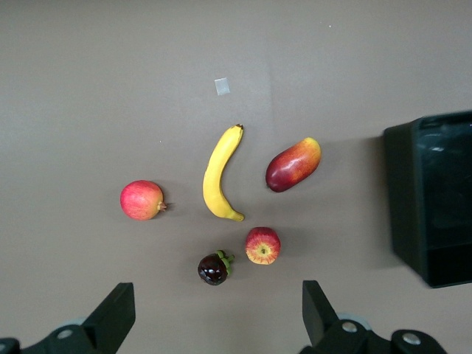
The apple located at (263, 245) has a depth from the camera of 539 millimetres.
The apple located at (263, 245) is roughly 68 millimetres across.
